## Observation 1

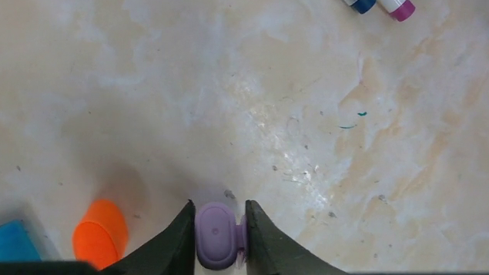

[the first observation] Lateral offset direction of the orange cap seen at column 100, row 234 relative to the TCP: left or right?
left
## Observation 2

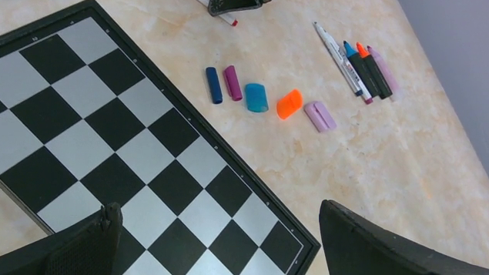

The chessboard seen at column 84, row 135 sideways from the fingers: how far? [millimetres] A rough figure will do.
107 mm to the left, roughly.
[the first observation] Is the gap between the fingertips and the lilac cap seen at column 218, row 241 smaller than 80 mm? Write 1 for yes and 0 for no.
1
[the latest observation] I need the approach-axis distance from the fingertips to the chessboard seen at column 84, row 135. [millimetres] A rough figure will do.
That'd be 101 mm.
